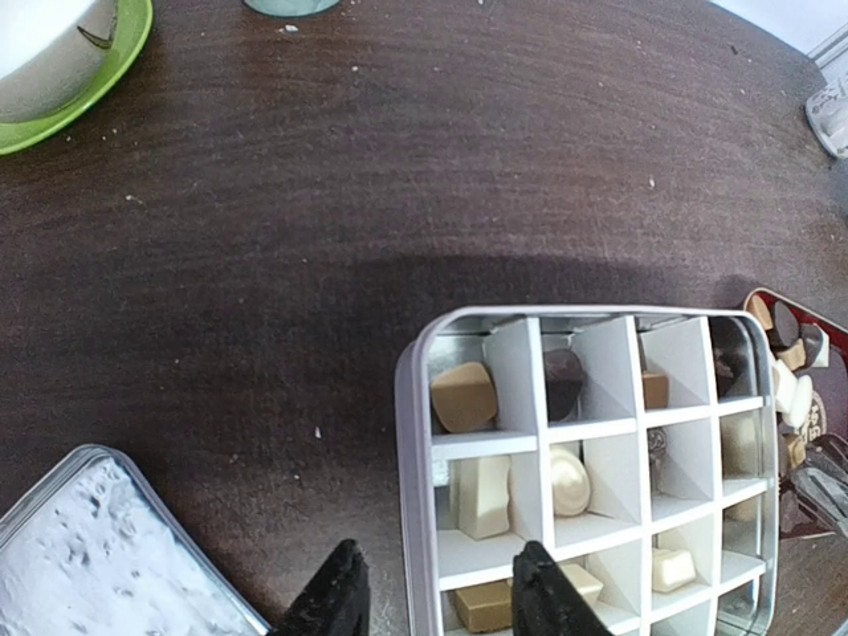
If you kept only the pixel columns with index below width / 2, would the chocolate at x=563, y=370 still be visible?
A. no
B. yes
A
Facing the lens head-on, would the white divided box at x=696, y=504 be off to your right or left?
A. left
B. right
A
